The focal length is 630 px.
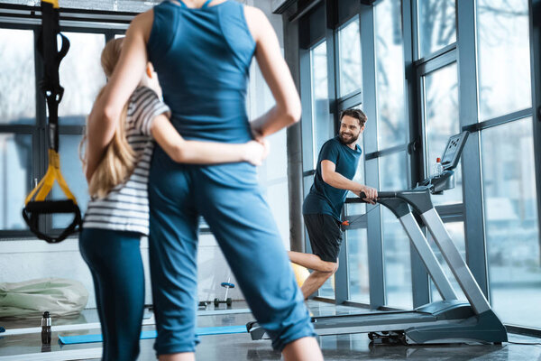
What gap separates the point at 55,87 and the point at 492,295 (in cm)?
363

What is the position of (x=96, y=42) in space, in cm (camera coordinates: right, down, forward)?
(-210, -166, 767)

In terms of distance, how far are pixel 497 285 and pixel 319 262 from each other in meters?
1.22

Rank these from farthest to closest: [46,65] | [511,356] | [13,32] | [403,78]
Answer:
[13,32] > [403,78] > [511,356] > [46,65]

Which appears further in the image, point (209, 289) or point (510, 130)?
point (209, 289)

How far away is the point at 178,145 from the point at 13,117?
671cm

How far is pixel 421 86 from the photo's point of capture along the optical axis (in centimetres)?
518

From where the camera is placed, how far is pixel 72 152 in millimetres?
7453

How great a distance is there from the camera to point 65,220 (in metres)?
7.46

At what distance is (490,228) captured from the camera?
4.32 meters

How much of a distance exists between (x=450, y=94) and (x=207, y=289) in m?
3.90

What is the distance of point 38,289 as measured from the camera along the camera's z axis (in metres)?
6.16

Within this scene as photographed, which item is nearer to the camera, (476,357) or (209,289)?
(476,357)

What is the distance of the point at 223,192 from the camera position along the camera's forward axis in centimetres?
129

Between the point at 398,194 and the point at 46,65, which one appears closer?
the point at 46,65

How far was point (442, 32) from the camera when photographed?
489 cm

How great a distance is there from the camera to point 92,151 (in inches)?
52.4

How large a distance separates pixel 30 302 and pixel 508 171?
14.4 feet

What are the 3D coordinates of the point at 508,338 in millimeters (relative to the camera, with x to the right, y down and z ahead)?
(1422, 943, 3777)

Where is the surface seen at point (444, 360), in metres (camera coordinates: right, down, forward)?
(0.86, 0.88, 3.11)

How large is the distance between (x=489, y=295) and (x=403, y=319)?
985 mm

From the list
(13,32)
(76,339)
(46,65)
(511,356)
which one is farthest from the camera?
(13,32)

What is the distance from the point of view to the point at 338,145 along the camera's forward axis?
412 centimetres
